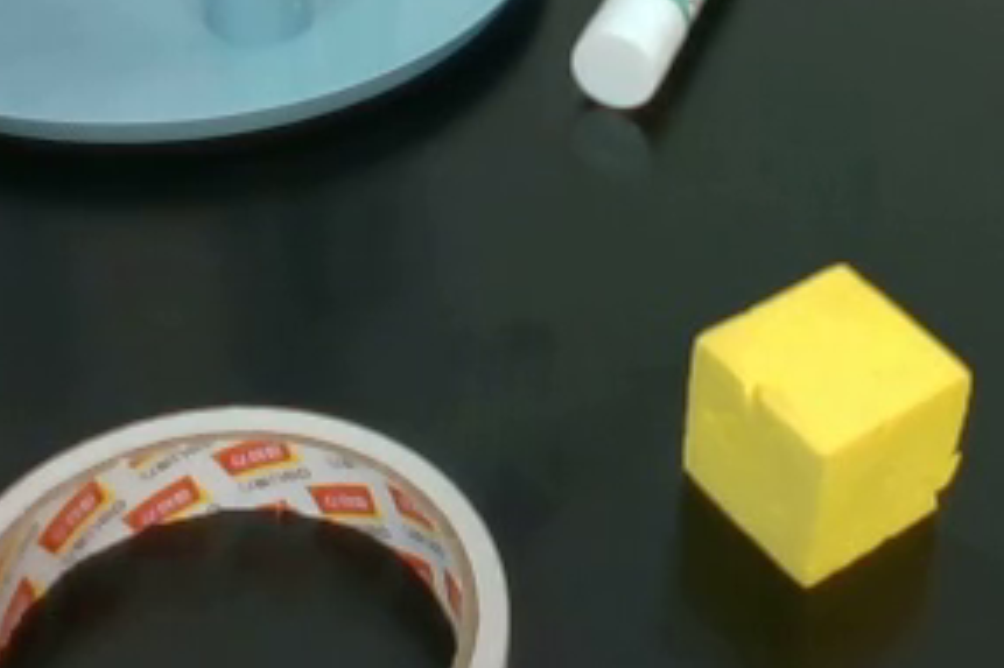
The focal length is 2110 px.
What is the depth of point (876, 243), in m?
0.49
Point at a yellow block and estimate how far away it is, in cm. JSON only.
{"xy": [823, 400], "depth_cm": 39.2}
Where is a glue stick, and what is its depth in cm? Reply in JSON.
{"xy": [620, 61], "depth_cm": 52.1}
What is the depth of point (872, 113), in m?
0.53
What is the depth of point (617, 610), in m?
0.40
